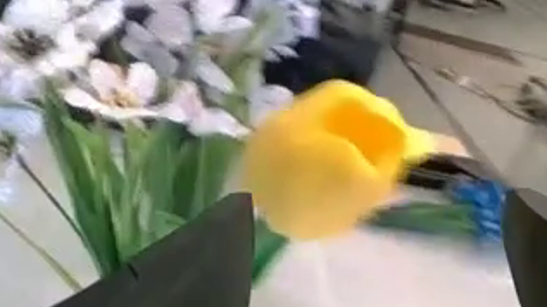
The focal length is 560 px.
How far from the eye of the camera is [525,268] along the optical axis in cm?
9.2

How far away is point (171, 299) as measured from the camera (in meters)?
0.066

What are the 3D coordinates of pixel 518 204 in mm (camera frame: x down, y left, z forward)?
(9, -44, 97)

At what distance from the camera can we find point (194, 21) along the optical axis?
0.622 ft

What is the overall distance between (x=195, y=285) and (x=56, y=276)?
42.0 centimetres

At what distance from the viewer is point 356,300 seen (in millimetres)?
509

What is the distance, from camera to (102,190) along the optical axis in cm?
20.8

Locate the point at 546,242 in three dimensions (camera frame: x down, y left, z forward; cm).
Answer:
(1.4, -4.3, 8.6)

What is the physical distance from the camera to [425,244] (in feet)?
2.009

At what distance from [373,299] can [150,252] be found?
0.467m

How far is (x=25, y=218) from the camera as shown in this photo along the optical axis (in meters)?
0.497

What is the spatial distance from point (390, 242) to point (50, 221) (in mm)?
334

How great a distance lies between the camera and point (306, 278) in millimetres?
518

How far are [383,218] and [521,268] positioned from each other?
0.539 m

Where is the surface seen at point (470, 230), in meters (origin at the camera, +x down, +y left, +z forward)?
(0.091, -0.233, 0.648)

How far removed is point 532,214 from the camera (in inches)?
3.59
